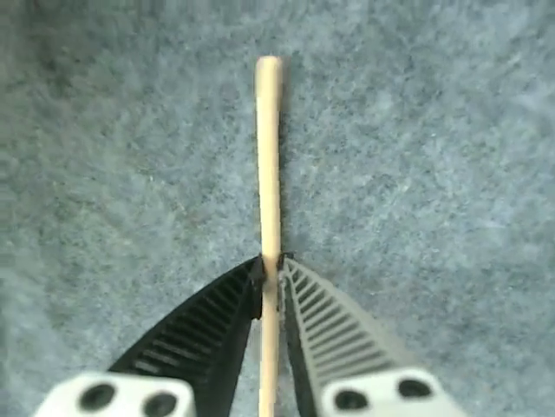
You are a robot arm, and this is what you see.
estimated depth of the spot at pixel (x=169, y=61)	10.7 centimeters
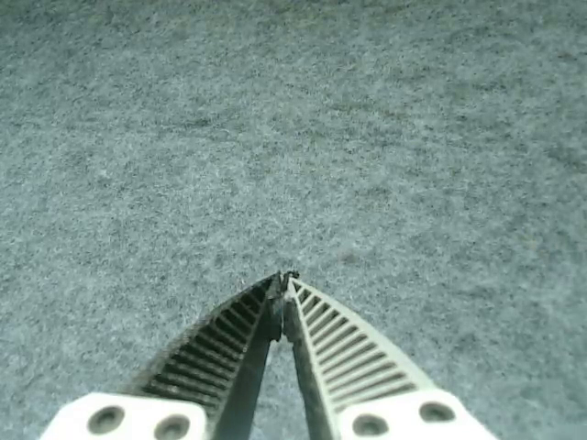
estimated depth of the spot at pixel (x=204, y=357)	9.2 centimeters
